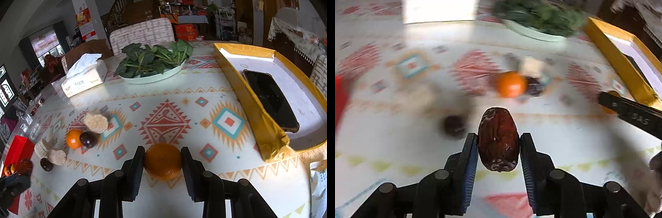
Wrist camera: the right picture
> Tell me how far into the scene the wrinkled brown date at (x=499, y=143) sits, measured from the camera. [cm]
10.6 cm.
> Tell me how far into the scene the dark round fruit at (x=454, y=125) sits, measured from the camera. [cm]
16.8 cm.
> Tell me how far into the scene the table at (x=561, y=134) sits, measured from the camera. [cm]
21.5 cm.
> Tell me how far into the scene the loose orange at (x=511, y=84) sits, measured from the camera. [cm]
22.2 cm.
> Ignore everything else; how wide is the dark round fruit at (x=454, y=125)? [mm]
24 mm.
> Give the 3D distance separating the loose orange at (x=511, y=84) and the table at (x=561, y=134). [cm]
8.7 cm.
